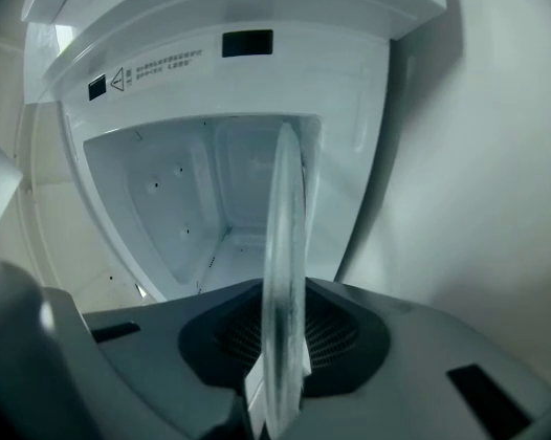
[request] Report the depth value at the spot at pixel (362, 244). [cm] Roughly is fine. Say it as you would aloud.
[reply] Twelve centimetres
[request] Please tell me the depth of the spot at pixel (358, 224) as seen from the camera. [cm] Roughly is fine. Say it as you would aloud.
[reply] Twelve centimetres
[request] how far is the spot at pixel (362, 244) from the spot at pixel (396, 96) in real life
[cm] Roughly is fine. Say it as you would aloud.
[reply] Eleven centimetres
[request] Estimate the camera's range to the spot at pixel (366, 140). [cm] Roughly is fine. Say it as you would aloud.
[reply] Six centimetres
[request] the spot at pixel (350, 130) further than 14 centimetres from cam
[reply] No
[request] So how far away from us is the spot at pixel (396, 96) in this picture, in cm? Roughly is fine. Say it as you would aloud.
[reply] Six centimetres
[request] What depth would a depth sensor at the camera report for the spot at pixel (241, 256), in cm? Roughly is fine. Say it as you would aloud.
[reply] Thirty-eight centimetres
